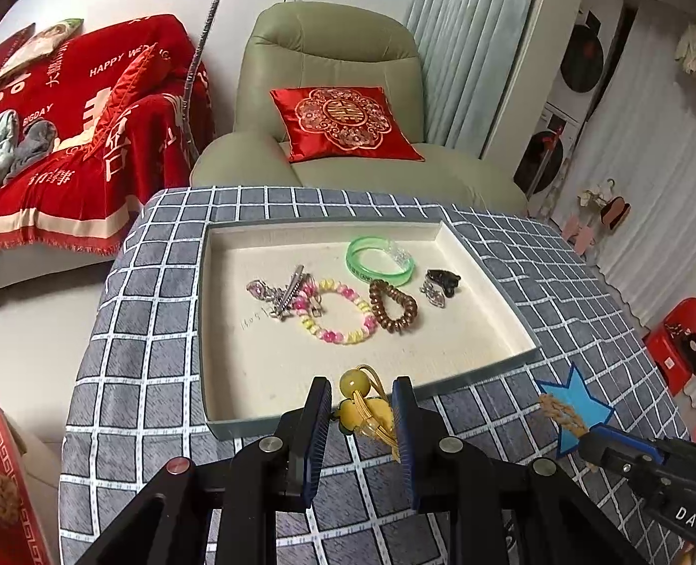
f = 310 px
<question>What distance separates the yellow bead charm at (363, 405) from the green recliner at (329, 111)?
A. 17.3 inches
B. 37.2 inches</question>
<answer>B</answer>
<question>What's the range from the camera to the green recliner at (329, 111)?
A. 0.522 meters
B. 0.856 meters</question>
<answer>B</answer>
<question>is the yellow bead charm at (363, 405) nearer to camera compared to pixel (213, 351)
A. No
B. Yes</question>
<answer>B</answer>
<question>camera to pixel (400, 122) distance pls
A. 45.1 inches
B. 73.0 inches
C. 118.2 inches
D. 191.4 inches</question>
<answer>A</answer>
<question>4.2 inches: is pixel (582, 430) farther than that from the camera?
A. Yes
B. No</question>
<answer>A</answer>
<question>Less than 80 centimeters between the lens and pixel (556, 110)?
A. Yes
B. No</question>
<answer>B</answer>
